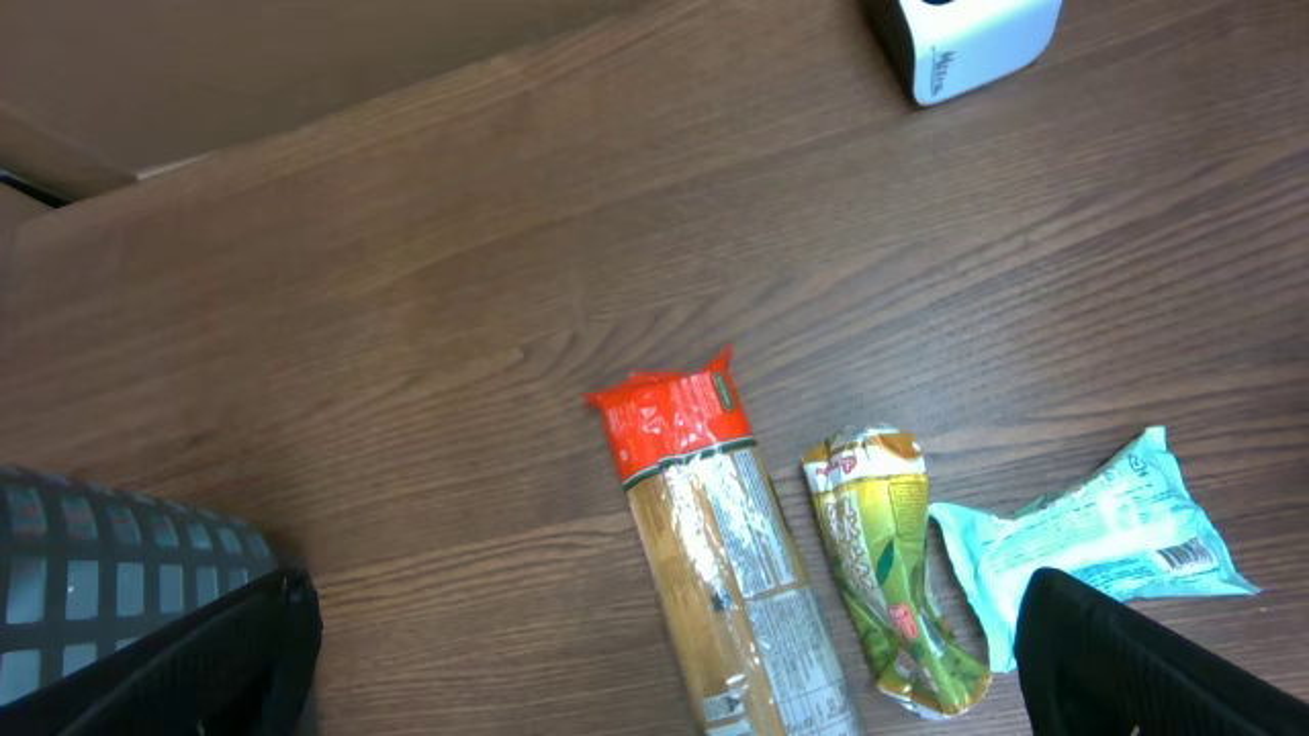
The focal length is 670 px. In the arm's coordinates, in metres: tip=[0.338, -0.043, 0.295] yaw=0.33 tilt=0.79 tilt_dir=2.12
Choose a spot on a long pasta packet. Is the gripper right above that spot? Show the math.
Long pasta packet: pixel (751, 642)
Going straight down, the gripper lands at: (763, 590)
Gap right in the image ≈ -0.007 m
Gap up in the image ≈ -0.025 m
Image right, in the arm's axes = (cos(yaw), sin(yaw)) = (cos(0.33), sin(0.33)) = (0.946, 0.324)
Image up, in the arm's axes = (-sin(yaw), cos(yaw)) = (-0.324, 0.946)
Move = gap right · image right + gap up · image up = -0.007 · (0.946, 0.324) + (-0.025) · (-0.324, 0.946) = (0.001, -0.026) m
New position = tip + move = (0.338, -0.043) + (0.001, -0.026) = (0.339, -0.069) m
Length of the move = √(0.001² + (-0.026)²) = 0.026 m
Lined up (within 0.02 m)? 0.026 ≥ 0.02, so no
